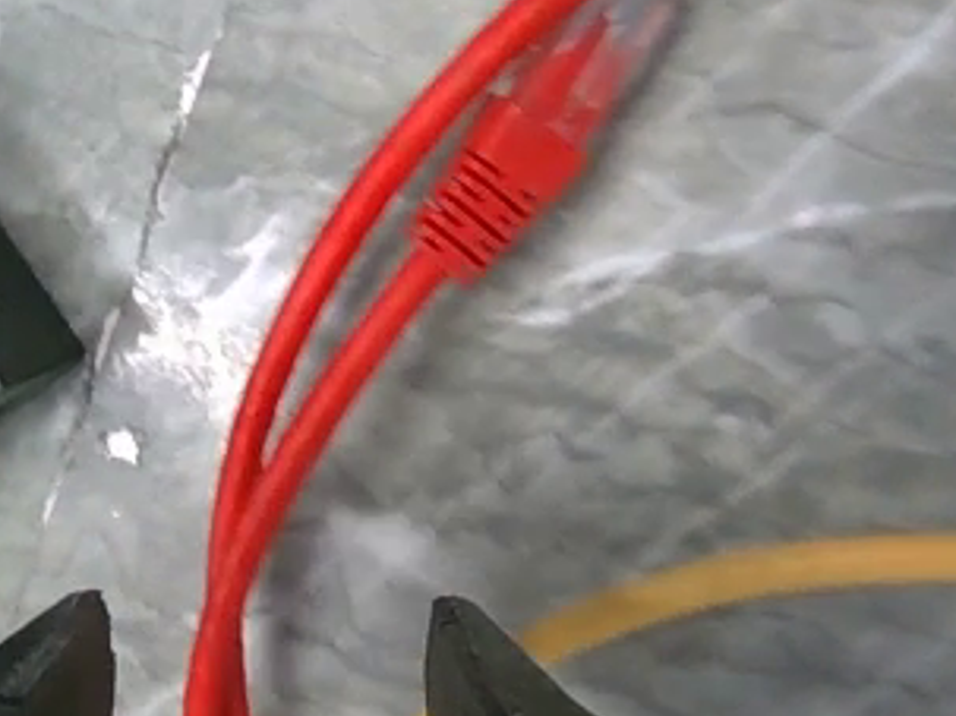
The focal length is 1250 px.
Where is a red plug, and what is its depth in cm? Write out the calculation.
Pixel: (531, 134)
Edges: (502, 84), (588, 153)
Size in the image = √((588 - 502)² + (153 - 84)²) = 110 px
Actual size ≈ 1.4 cm
Distance from the camera = focal length × actual size / size in the image = 1250 × 1.4 / 110 = 15.9 cm
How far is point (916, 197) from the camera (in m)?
0.154
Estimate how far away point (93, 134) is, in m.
0.185
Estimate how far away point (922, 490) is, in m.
0.164
